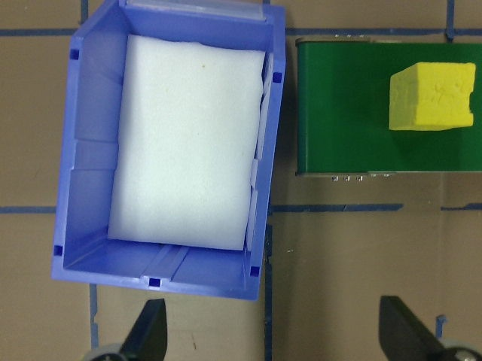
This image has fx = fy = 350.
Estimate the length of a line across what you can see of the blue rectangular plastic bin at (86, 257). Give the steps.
Real span ≈ 19.9 cm
Opposite edges: (63, 134), (273, 153)
Apparent span = √((273 - 63)² + (153 - 134)²) = 211 px
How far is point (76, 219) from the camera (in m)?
0.353
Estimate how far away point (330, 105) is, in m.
0.397
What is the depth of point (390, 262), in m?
0.476
